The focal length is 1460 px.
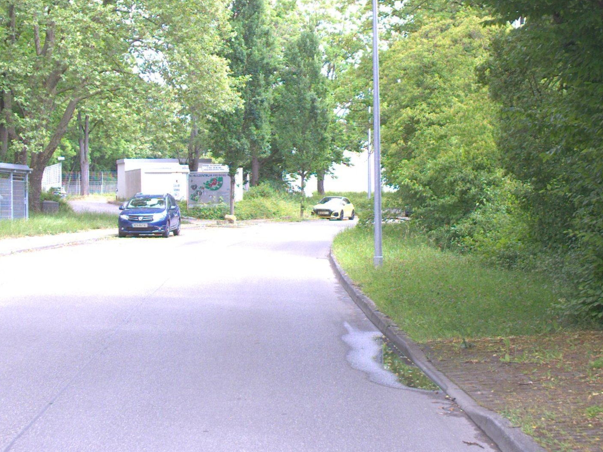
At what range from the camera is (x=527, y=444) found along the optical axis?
8.61 metres

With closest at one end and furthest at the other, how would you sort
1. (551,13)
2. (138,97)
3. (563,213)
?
(551,13) < (563,213) < (138,97)

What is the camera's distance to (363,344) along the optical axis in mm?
15599

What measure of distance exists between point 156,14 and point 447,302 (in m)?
44.1

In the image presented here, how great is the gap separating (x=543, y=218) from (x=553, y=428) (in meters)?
18.1

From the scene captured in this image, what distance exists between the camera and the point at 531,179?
26185mm

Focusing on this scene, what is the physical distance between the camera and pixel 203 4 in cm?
5848

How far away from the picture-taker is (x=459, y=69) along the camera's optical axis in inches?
1492

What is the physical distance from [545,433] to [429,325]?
7.20 meters

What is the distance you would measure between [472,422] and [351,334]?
6.77 metres

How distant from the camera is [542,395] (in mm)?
10937

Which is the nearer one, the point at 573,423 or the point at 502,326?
the point at 573,423

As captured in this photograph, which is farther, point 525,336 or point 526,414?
point 525,336

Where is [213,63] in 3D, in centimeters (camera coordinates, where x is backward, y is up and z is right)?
(-6089, 672, -366)

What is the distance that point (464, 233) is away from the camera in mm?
31602

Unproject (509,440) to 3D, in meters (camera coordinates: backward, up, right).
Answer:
(-8.99, -1.30, 1.27)

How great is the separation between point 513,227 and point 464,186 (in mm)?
4151

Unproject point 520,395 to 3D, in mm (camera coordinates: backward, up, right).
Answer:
(-11064, -1269, 1649)

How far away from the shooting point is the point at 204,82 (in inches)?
2353

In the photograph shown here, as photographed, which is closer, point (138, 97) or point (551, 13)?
point (551, 13)

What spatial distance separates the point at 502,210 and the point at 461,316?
1363 cm

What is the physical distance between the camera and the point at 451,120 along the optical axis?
32418 mm

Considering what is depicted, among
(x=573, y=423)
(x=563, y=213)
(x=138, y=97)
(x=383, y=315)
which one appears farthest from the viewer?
(x=138, y=97)
